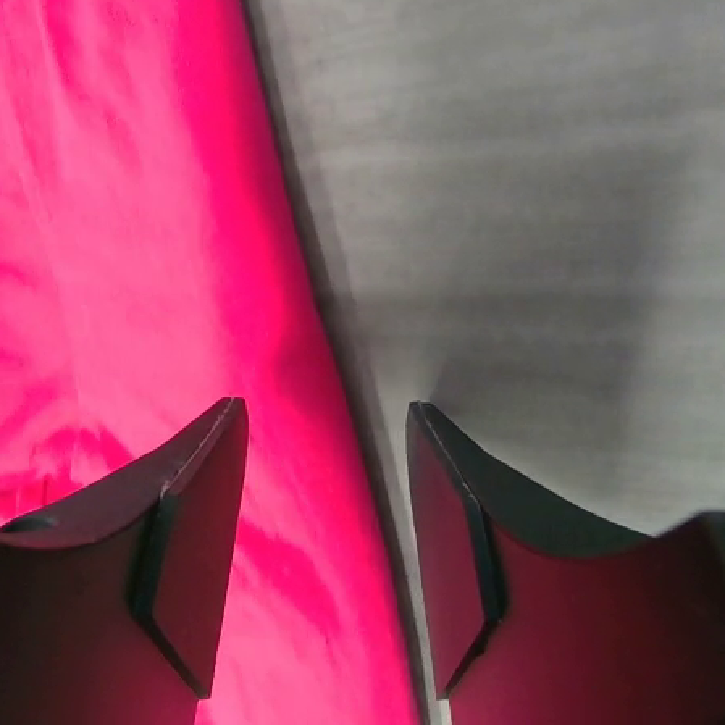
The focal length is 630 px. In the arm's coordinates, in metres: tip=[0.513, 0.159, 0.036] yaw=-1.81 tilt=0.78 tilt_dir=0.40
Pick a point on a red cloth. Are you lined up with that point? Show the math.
Red cloth: pixel (62, 257)
Spot straight below the gripper: (349, 396)
Offset right in the image ≈ -0.096 m
Offset up in the image ≈ 0.028 m
Image right, in the arm's axes = (cos(yaw), sin(yaw)) = (cos(-1.81), sin(-1.81)) = (-0.237, -0.972)
Image up, in the arm's axes = (-sin(yaw), cos(yaw)) = (0.972, -0.237)
Move = offset right × image right + offset up × image up = -0.096 × (-0.237, -0.972) + 0.028 × (0.972, -0.237) = (0.050, 0.087) m
Goal = tip + move = (0.513, 0.159) + (0.050, 0.087) = (0.563, 0.246) m
Distance to move = √(0.050² + 0.087²) = 0.100 m
Lined up (within 0.02 m)? 0.100 ≥ 0.02, so no
